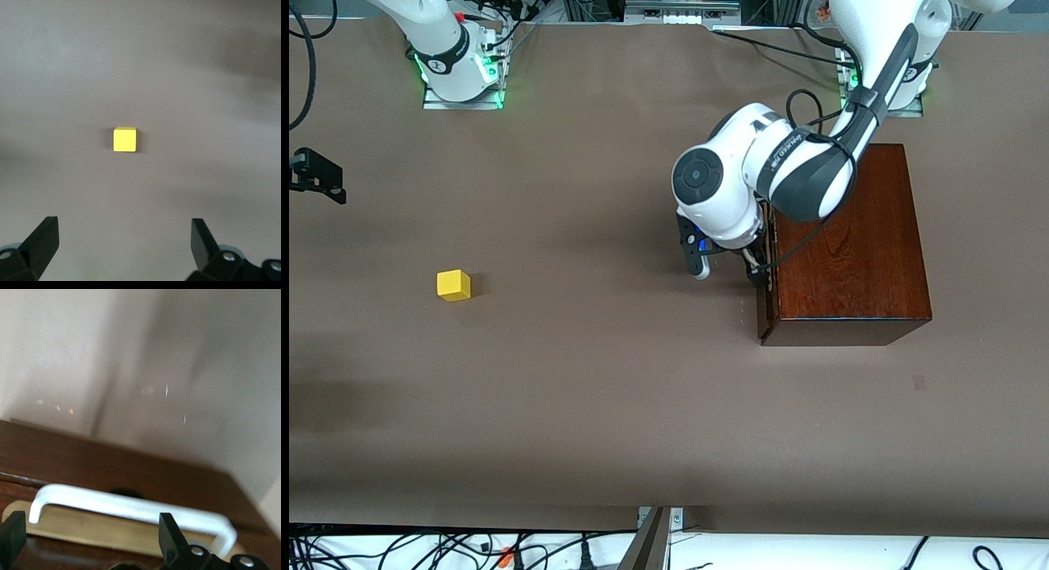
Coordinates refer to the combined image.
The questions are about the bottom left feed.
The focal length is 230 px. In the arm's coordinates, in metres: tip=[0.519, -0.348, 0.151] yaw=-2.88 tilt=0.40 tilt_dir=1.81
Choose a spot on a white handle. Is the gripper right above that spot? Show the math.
White handle: at (132, 508)
Where the gripper would land: (99, 422)
Gap right in the picture ≈ 0.029 m
Gap up in the picture ≈ 0.003 m
Picture right, in the arm's axes = (cos(yaw), sin(yaw)) = (cos(-2.88), sin(-2.88)) = (-0.966, -0.259)
Picture up, in the arm's axes = (-sin(yaw), cos(yaw)) = (0.259, -0.966)
Move = gap right · picture right + gap up · picture up = 0.029 · (-0.966, -0.259) + 0.003 · (0.259, -0.966) = (-0.027, -0.010) m
Target = tip + move = (0.519, -0.348) + (-0.027, -0.010) = (0.492, -0.358) m
Length of the move = √((-0.027)² + (-0.010)²) = 0.029 m
Lined up (within 0.02 m)? 0.029 ≥ 0.02, so no
